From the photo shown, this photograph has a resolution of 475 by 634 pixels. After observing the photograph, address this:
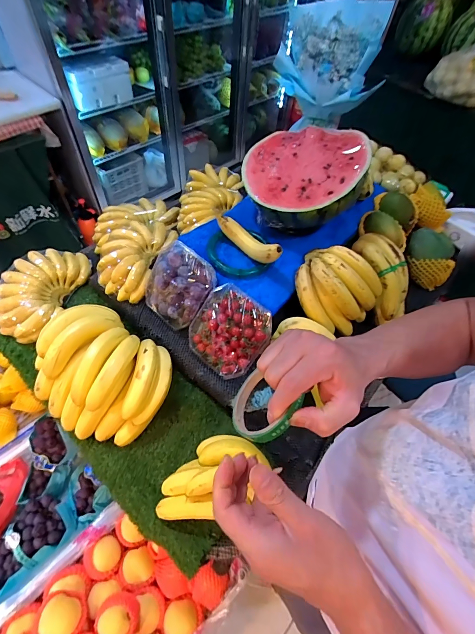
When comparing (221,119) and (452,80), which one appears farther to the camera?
(221,119)

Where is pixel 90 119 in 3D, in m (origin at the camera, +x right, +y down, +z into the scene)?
(-0.817, -1.097, 1.745)

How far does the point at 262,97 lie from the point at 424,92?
1428mm

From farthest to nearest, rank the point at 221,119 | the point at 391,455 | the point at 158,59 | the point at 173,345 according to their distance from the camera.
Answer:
the point at 221,119, the point at 158,59, the point at 173,345, the point at 391,455

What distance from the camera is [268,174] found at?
698mm

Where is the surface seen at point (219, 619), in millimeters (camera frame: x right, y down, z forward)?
(-42, 721, 750)

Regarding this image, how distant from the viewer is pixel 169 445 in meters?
0.588

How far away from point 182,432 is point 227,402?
0.333 feet

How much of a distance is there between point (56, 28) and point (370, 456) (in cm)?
208.9

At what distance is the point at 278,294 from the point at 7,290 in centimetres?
59.9

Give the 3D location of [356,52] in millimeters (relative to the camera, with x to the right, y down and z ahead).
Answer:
(360, -798, 949)

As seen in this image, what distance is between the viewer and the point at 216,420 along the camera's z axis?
2.035 feet

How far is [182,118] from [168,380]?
6.690 ft

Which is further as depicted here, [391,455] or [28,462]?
[28,462]

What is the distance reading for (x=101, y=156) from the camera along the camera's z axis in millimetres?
1845

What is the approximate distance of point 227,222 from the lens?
0.675m

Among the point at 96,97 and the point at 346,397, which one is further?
the point at 96,97

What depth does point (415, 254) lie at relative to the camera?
83.5 cm

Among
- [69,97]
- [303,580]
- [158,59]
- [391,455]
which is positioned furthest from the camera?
[158,59]

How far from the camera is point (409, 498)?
285mm

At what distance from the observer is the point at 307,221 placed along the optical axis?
674 millimetres

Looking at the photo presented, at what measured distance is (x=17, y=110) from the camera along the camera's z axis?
145.6 cm

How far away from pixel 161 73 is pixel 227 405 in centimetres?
210.2
